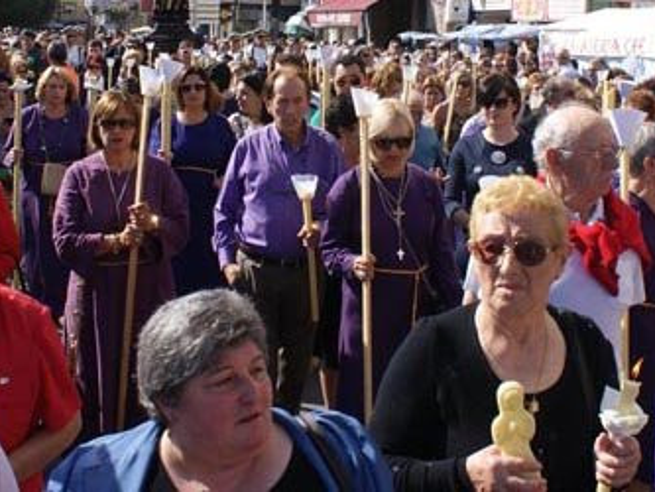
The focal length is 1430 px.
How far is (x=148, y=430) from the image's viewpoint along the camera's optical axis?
2771 mm

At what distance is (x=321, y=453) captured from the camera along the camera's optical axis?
107 inches

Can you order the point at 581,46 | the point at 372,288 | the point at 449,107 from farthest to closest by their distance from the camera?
the point at 581,46
the point at 449,107
the point at 372,288

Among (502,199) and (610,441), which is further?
(502,199)

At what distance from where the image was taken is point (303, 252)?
652 centimetres

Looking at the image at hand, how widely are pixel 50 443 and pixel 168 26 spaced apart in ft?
83.1

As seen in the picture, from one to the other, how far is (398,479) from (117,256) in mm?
3226

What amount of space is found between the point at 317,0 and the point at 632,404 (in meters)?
63.4

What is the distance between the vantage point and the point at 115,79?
18.3m

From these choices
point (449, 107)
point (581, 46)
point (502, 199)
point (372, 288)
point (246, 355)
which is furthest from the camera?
point (581, 46)

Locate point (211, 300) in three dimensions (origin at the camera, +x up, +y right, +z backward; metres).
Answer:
(-0.10, -0.22, -2.72)

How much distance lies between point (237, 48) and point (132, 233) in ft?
76.6

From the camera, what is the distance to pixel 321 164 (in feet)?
22.2

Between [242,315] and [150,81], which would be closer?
[242,315]

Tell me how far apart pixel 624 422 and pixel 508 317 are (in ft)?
2.13

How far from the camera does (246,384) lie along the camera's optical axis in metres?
2.61

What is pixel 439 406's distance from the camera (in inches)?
126

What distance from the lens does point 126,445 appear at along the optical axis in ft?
9.05

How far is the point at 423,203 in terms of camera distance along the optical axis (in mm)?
5895

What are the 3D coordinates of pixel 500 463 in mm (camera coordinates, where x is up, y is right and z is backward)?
(-412, 328, -2711)

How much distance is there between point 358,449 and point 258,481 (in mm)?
210

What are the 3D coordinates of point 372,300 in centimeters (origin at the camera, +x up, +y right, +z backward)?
(-22, 19, -588)
